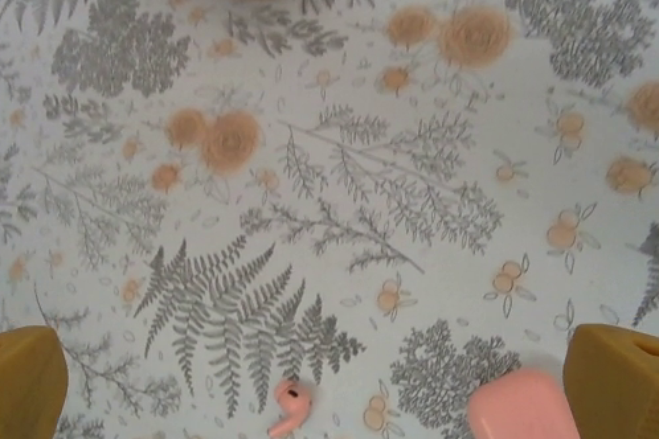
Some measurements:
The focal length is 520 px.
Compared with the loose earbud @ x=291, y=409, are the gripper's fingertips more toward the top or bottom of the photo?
top
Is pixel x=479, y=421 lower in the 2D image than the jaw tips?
yes
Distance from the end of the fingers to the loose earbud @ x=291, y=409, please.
206 millimetres
